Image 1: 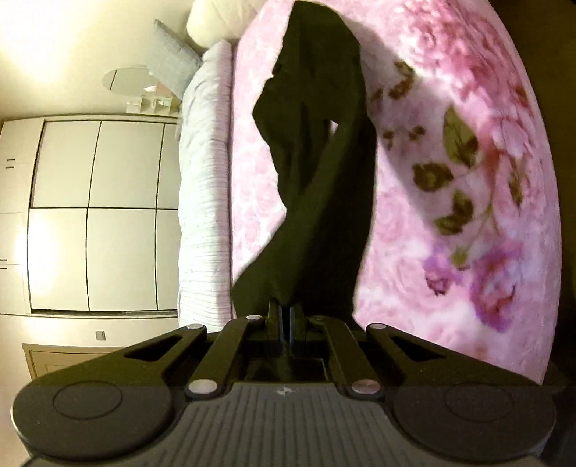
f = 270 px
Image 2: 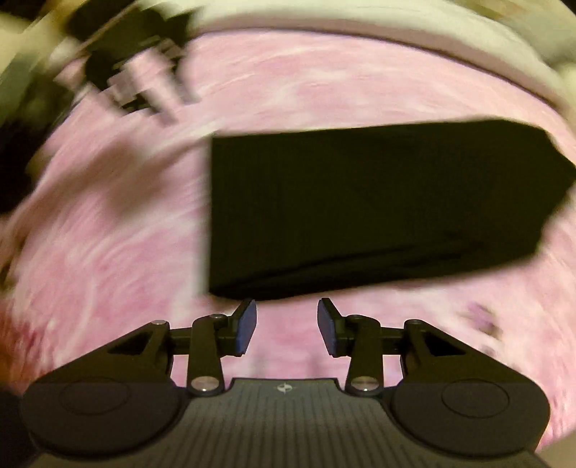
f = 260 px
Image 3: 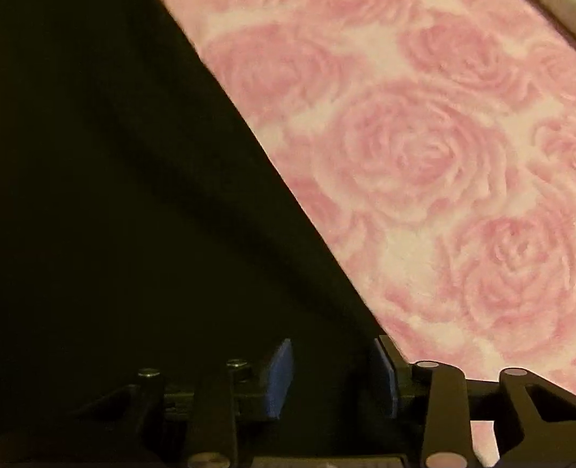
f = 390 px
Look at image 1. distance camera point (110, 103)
approximately 182.0 cm

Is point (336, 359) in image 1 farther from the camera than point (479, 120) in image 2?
no

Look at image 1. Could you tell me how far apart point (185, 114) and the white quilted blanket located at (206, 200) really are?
approximately 51.7 cm

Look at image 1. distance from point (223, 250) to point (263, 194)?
approximately 36.0 cm

